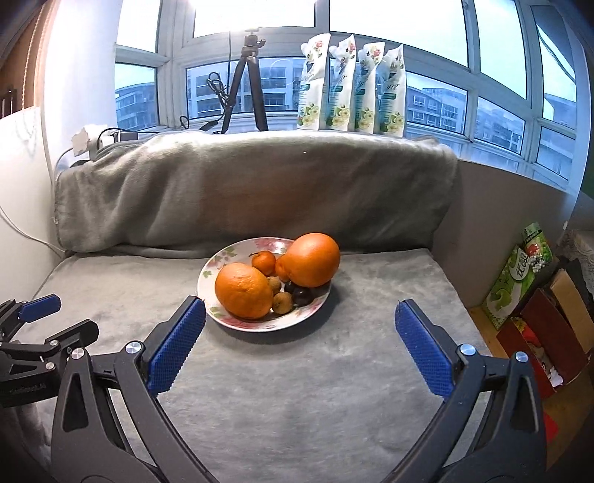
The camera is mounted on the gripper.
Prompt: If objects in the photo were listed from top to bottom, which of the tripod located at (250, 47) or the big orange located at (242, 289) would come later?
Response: the big orange

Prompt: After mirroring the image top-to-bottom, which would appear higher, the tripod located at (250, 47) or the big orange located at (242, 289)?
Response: the big orange

